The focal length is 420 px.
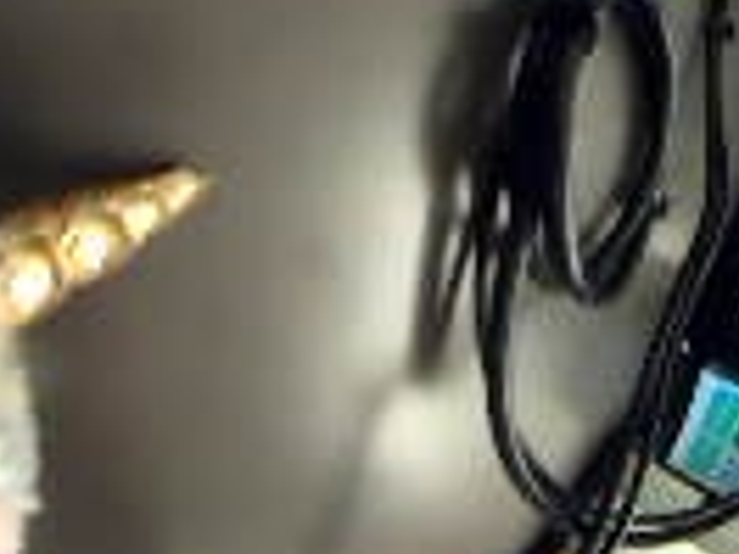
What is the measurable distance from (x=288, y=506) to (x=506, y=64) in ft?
0.423

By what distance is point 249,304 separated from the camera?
0.082 meters

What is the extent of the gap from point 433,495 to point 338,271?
0.105 metres

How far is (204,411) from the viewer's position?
0.090 meters

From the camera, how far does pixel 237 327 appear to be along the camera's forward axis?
3.29 inches

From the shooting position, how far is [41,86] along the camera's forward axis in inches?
1.90

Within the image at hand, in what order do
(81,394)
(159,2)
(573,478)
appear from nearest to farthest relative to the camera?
(159,2)
(81,394)
(573,478)

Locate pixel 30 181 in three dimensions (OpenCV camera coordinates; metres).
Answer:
(-0.053, -0.011, 0.054)

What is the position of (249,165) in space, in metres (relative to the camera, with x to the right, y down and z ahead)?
(-0.021, -0.018, 0.069)

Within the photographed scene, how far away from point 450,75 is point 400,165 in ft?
0.072

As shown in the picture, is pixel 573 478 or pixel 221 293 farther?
pixel 573 478

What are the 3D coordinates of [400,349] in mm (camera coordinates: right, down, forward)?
(8, 18, 108)

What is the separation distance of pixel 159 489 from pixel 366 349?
0.201ft

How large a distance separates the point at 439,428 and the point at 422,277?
5.7 centimetres

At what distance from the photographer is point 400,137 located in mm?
81

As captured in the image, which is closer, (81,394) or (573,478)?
(81,394)

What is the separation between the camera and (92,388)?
0.252 ft

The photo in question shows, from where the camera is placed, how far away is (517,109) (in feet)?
0.285

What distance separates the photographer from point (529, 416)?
0.520 feet

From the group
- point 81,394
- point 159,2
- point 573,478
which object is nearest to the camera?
point 159,2

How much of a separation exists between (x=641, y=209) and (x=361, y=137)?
98 mm

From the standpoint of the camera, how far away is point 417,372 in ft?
0.377

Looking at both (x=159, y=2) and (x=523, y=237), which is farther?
(x=523, y=237)
